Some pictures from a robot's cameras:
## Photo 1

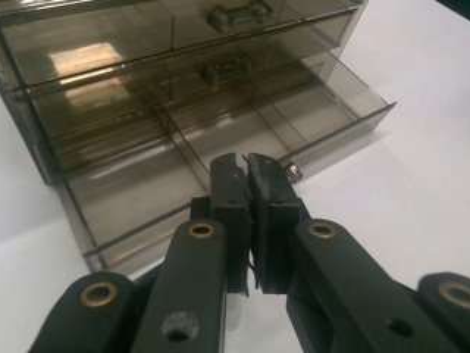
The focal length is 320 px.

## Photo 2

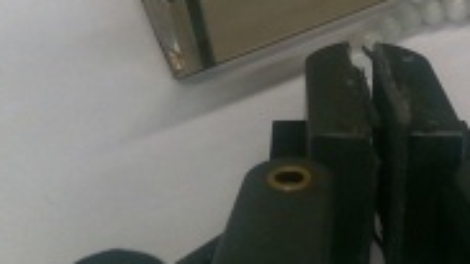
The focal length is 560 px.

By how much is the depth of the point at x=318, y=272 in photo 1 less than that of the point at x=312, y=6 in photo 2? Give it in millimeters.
47 millimeters
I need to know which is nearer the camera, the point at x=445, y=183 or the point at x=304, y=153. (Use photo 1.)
The point at x=304, y=153
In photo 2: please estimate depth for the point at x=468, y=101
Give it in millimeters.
111 millimeters
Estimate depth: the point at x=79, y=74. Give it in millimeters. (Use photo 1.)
140 millimeters
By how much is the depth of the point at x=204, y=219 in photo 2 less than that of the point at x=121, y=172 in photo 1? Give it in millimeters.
91 millimeters
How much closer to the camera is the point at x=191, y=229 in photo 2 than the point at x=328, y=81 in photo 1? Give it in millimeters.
173 millimeters
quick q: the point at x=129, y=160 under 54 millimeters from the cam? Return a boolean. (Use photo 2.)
False
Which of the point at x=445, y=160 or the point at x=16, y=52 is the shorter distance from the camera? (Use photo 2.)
The point at x=445, y=160
